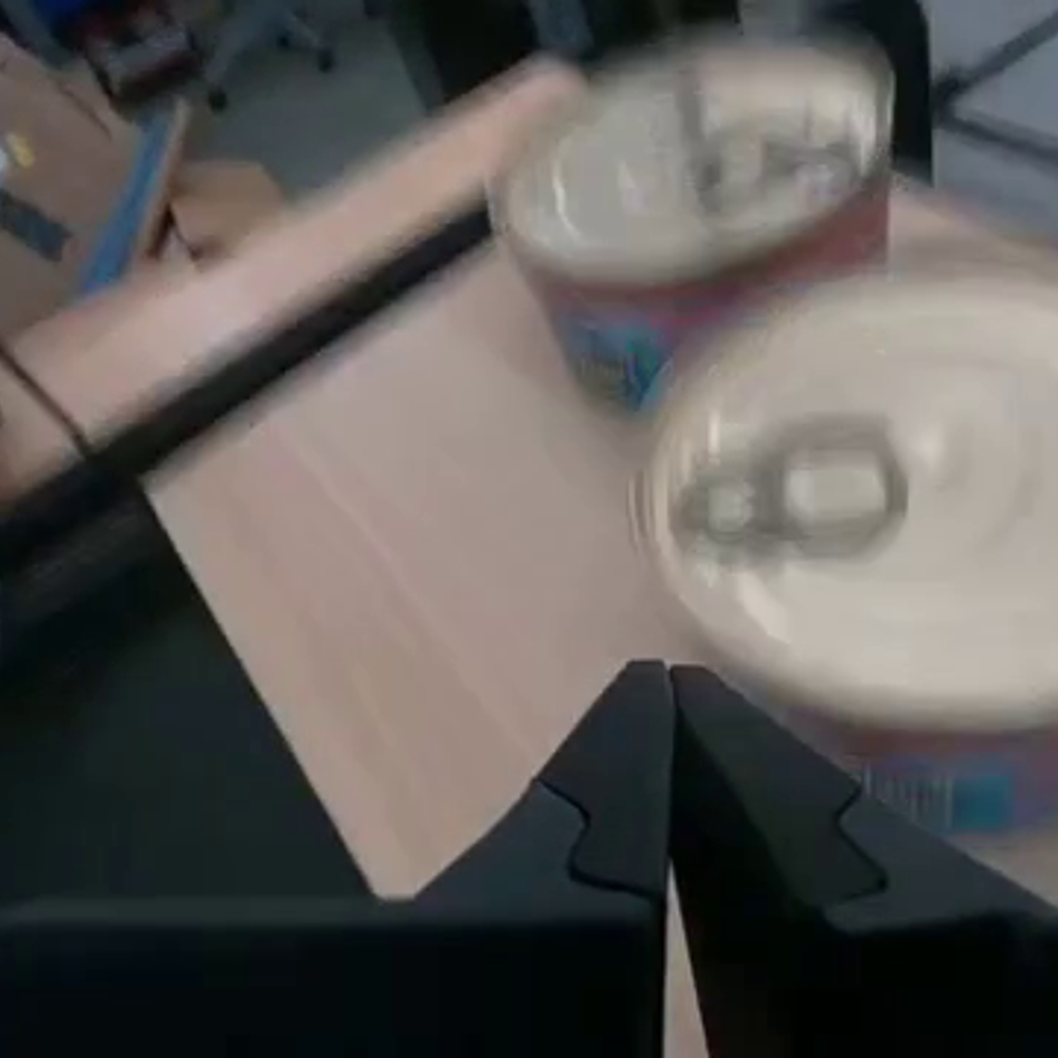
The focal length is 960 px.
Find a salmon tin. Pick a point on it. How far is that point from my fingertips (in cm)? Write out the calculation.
Where the fingertips would meet: pixel (666, 698), depth ≈ 10.9 cm
Salmon tin: pixel (692, 195), depth ≈ 19.4 cm
Ahead = object depth − fingertip depth = 19.4 − 10.9 = 8.5 cm
Right of the fingertips ≈ 1.4 cm
Down from the fingertips ≈ -8.8 cm
Straight-line distance = √(ahead² + right² + down²) = √(8.5² + 1.4² + (-8.8)²) = 12.3 cm
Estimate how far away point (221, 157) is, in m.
2.76
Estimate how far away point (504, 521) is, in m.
0.20
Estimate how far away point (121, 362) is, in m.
0.40
